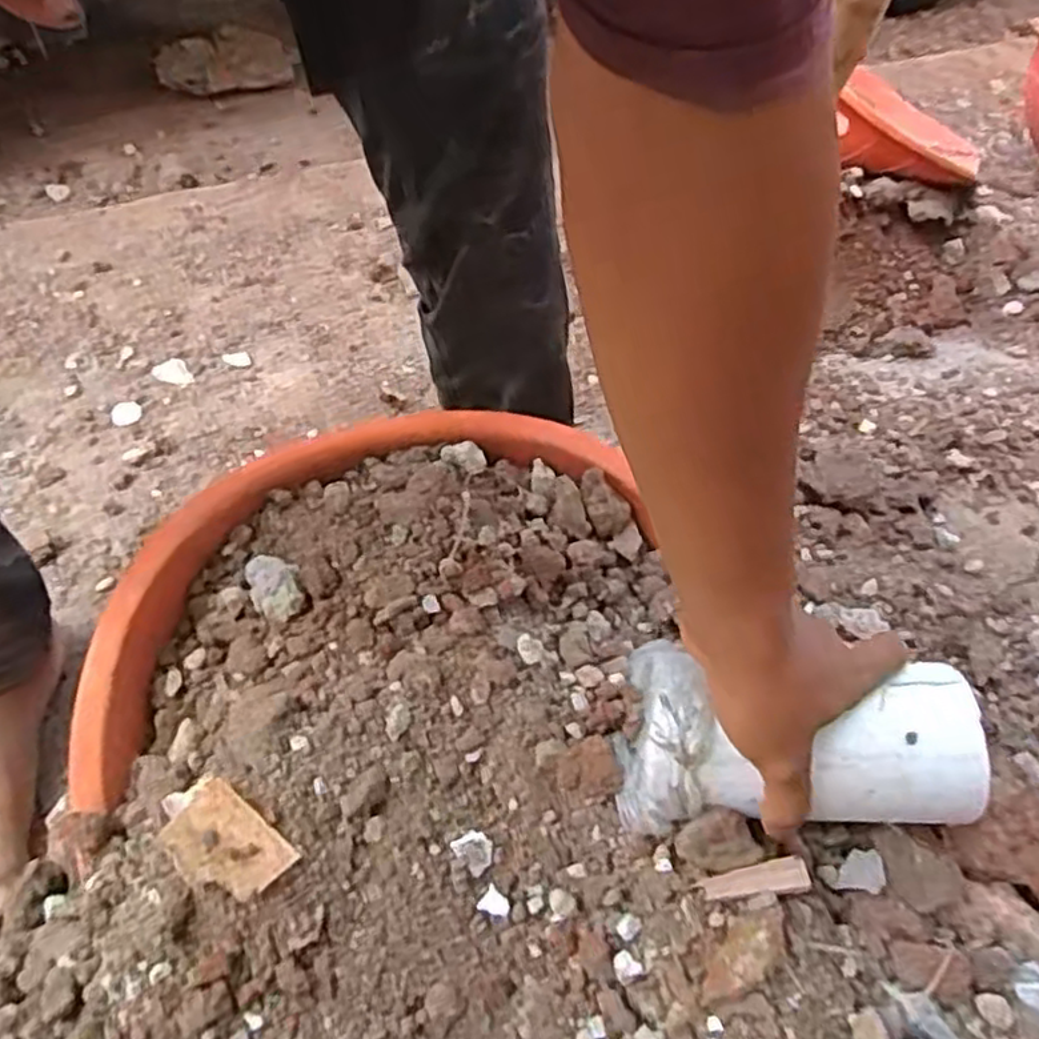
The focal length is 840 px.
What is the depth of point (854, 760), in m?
0.428
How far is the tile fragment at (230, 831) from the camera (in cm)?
42.5
